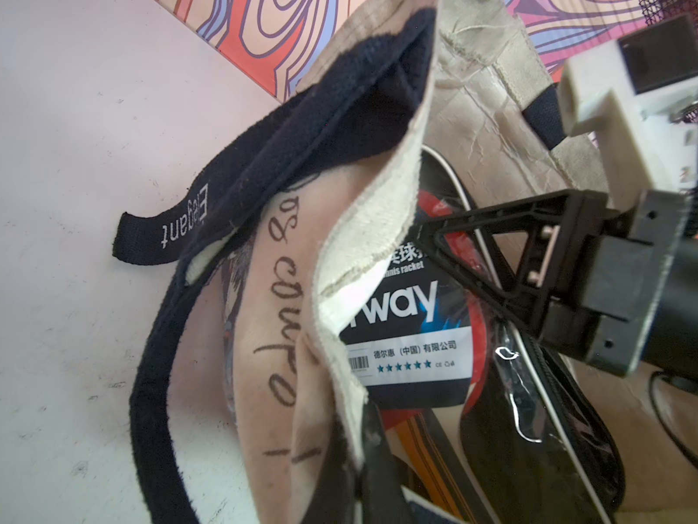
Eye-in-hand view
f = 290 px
Question: Where along the depth axis is the surface at (27, 131), counting from the camera?
A. 66.6 cm B. 20.5 cm C. 11.3 cm D. 36.9 cm
Answer: B.

Question: How long would a straight line from the surface at (592, 28) to the surface at (60, 308) be?
A. 63.8 cm B. 110.0 cm
Answer: A.

Question: Give the depth of the surface at (60, 308) relative to the camera.
A. 17.4 cm B. 33.6 cm
Answer: A.

Question: What is the depth value of the surface at (416, 321)?
A. 9.2 cm B. 44.3 cm C. 20.2 cm D. 97.4 cm
Answer: C.

Question: Estimate the distance from the camera to the surface at (592, 28).
A. 19.9 cm B. 39.3 cm
Answer: B.

Question: What's the depth of the surface at (458, 279) in this frame?
A. 10.1 cm B. 17.9 cm C. 5.7 cm
Answer: B.

